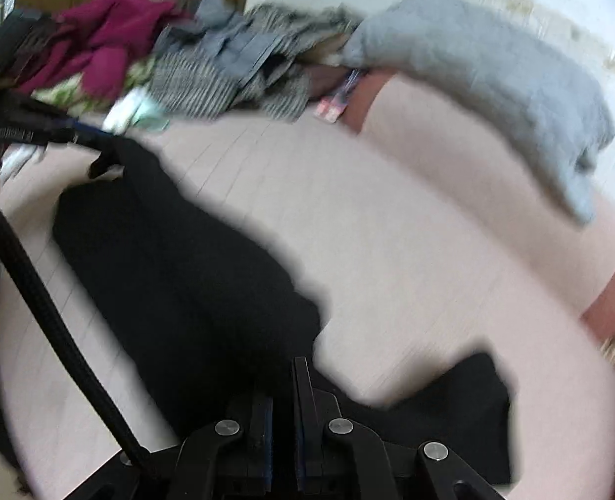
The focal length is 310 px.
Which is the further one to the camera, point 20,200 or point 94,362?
point 20,200

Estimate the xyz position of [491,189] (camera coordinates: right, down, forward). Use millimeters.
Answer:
(349, -123, 493)

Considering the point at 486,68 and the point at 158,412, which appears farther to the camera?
the point at 486,68

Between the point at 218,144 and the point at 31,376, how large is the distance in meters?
0.429

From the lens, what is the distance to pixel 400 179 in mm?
559

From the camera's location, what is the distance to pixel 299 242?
1.131 feet

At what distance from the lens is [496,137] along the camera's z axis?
48.3 cm

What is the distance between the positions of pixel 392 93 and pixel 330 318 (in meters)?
0.564

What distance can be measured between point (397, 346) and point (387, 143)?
49.4cm

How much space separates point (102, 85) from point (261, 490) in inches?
25.45

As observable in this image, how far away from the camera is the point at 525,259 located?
462mm

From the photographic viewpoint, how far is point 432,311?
1.049 ft

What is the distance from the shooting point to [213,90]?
1.726ft

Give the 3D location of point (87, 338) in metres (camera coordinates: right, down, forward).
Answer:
(-0.179, 0.068, 0.193)

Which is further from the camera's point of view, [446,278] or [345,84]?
[345,84]

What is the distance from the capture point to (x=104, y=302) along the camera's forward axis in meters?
0.205

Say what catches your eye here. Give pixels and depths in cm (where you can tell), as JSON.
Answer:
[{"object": "magenta garment", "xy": [110, 42]}, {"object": "black cable", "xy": [41, 299]}, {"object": "grey pillow", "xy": [496, 81], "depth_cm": 42.3}, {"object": "pants", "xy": [184, 255]}]

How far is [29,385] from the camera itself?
14.7 centimetres
